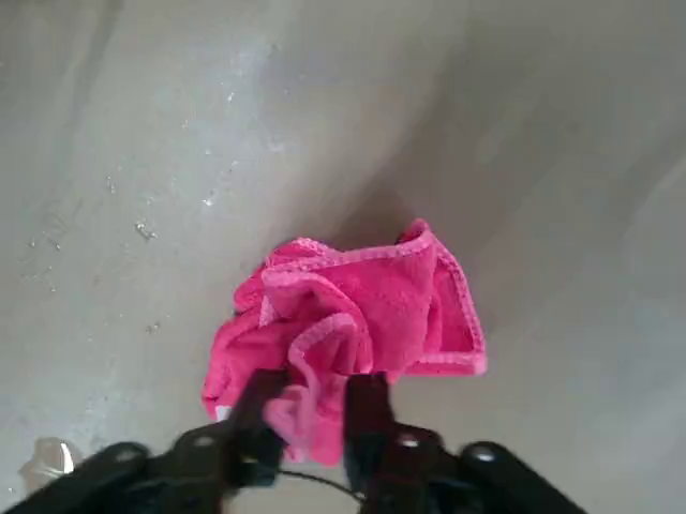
Pick the nearer of the spot at 224,23 and the spot at 114,358.
spot at 224,23
Camera-to-rag at 353,320 range? Report lengths in mm. A rough figure will do.
165
how far is it the rag at 353,320 to the spot at 543,40
Report lengths in mm. A rough figure will do.
132
Quick check: how far is the spot at 114,358 from the spot at 95,161? Report lengths in mm. A rough figure will do.
105
What's the camera depth reading for the spot at 95,161? Report lengths in mm. A rough figure will do.
176
camera to the spot at 3,161 distance pls
Report lengths in mm. A rough figure will do.
176
